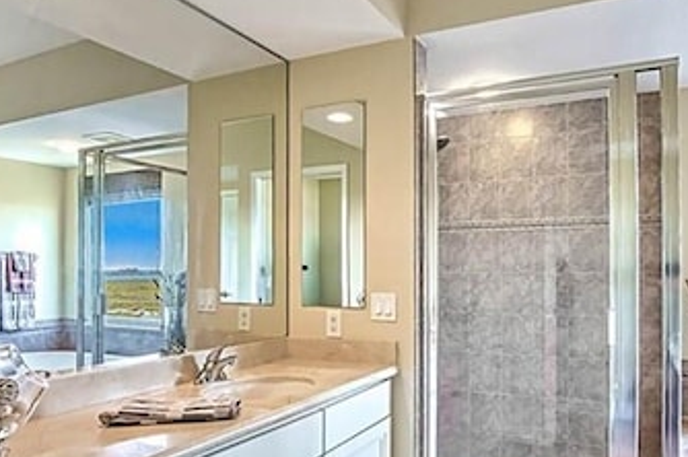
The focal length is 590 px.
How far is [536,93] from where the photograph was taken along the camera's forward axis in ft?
8.20

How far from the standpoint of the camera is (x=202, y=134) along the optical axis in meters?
2.40

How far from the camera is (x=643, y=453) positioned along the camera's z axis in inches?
108

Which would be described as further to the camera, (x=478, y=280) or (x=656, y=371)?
(x=478, y=280)

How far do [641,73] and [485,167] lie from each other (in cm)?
116

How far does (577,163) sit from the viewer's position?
3.02 metres

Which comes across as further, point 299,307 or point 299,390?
point 299,307

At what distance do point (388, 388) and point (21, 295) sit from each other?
135cm

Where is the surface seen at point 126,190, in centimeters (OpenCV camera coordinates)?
(-70, -11, 199)

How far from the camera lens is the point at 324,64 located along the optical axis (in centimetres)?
271

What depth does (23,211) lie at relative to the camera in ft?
5.55

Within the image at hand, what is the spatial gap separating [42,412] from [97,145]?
0.82 meters

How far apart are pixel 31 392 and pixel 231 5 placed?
1.54 meters

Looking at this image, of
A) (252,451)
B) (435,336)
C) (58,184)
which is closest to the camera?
(252,451)

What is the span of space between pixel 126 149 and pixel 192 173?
34 centimetres

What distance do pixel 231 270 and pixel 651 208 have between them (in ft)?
6.69

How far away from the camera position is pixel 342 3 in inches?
87.0

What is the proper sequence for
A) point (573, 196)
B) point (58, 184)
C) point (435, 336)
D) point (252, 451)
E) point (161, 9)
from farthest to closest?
1. point (573, 196)
2. point (435, 336)
3. point (161, 9)
4. point (58, 184)
5. point (252, 451)

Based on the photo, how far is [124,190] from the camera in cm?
198

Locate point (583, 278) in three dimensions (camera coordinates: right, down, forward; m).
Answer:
(1.28, 0.28, 3.09)

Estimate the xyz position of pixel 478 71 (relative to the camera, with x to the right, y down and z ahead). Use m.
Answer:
(0.64, -0.73, 2.88)

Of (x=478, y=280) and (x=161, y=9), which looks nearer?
(x=161, y=9)

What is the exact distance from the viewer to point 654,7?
219 centimetres
